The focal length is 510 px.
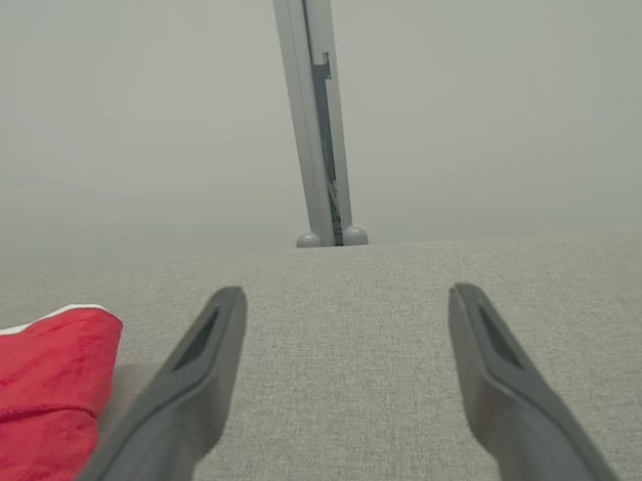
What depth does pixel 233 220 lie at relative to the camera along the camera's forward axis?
798 mm

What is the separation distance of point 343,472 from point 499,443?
0.621 ft

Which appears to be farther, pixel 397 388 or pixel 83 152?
pixel 83 152

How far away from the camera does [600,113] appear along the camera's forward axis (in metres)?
0.66

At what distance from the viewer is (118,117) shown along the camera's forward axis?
2.422 feet

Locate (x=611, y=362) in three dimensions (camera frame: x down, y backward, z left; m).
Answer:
(0.073, -0.293, -0.174)

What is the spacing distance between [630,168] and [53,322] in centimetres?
72.5

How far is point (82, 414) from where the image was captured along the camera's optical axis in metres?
0.26

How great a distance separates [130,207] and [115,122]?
13.3 cm

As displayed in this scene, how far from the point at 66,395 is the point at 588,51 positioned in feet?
2.23

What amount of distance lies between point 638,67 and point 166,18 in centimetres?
61.5

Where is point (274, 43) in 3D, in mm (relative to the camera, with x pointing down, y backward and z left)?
(-260, -672, 61)

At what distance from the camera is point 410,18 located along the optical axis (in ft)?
2.11

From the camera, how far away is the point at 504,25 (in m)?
0.63

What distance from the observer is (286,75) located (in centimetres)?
69.0

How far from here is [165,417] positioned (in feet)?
0.24

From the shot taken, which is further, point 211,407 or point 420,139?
point 420,139

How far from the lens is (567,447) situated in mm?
67

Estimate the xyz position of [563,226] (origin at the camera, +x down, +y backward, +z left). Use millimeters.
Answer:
(-22, -743, -364)

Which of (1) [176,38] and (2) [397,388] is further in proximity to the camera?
(1) [176,38]

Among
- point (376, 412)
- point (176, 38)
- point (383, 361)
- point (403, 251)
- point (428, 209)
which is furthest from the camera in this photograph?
point (428, 209)

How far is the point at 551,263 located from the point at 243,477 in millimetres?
294

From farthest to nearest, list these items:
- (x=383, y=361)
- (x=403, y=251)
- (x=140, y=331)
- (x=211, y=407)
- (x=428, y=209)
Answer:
(x=428, y=209)
(x=403, y=251)
(x=140, y=331)
(x=383, y=361)
(x=211, y=407)
